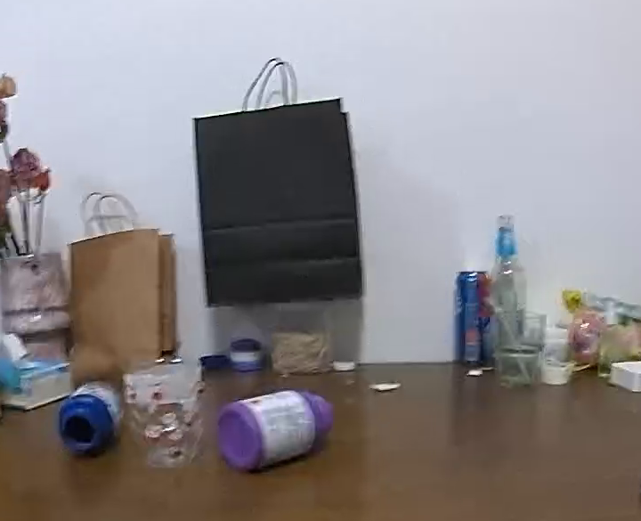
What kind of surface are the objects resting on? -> A shiny brown tabletop
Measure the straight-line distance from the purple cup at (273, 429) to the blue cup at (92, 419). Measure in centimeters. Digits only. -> 19.6
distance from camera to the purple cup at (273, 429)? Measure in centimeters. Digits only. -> 44.9
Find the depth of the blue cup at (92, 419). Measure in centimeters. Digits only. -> 49.7
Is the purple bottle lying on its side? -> Yes, it is.
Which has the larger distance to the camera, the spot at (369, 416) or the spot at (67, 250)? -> spot at (67, 250)
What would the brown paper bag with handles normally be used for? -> It is normally used for carrying shopping or gifts.
